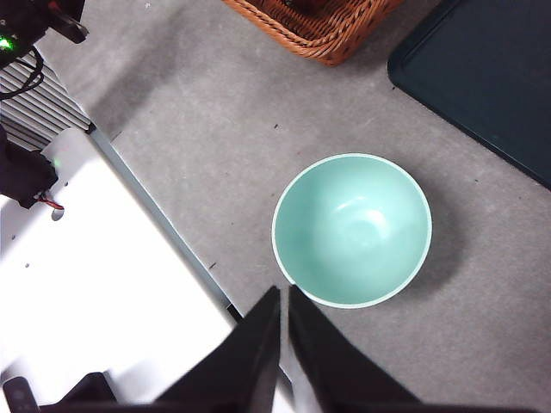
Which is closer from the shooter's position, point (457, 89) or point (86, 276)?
point (457, 89)

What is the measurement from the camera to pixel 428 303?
30.7cm

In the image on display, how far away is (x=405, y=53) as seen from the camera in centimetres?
37.8

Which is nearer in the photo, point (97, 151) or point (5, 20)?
point (5, 20)

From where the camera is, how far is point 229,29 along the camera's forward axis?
472 millimetres

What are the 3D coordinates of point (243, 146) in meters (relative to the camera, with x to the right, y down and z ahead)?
(-0.042, -0.062, 0.411)

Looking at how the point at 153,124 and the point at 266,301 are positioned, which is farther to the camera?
the point at 153,124

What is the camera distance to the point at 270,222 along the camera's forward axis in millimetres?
374

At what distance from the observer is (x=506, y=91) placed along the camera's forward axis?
0.335 meters

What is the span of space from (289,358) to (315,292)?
70 mm

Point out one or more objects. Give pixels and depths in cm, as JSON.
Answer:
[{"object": "teal bowl", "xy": [350, 229], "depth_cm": 34.5}]

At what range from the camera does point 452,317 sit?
298mm

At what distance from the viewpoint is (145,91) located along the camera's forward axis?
48.6cm

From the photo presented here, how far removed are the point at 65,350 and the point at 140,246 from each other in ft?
0.423

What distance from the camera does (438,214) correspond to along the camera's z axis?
0.326m

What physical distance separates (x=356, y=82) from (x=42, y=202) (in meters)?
0.397

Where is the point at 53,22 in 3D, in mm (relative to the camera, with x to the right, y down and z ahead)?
(-223, -178, 379)

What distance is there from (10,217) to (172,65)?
0.914 ft
